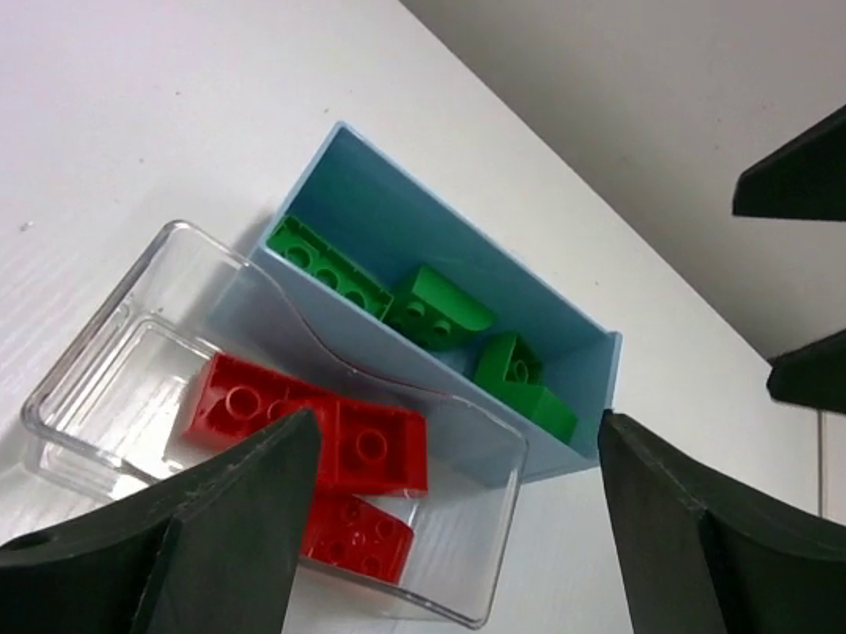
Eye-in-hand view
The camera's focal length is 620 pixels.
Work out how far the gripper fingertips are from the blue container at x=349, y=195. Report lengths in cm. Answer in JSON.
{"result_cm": 16.3}
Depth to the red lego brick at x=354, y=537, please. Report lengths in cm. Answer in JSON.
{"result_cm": 24.3}
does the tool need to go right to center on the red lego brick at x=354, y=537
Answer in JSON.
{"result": false}
